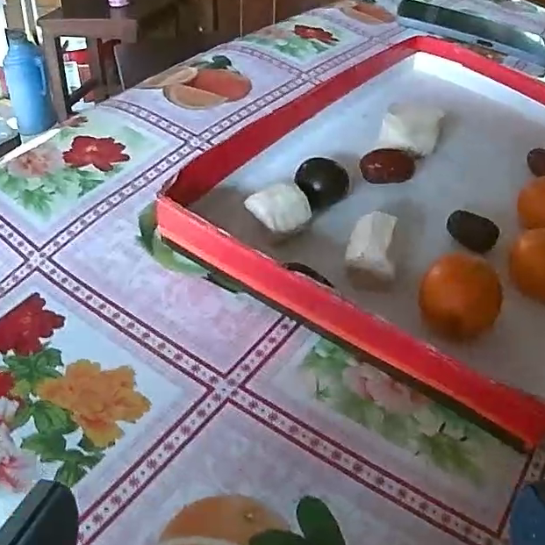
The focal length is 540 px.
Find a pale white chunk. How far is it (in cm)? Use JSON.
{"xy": [371, 242], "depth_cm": 22.6}
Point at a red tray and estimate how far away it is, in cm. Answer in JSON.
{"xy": [522, 416], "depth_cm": 18.2}
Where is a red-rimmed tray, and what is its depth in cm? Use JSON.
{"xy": [455, 75], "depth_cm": 38.7}
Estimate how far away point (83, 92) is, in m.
1.51
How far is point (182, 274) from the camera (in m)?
0.24
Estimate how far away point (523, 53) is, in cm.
45.2
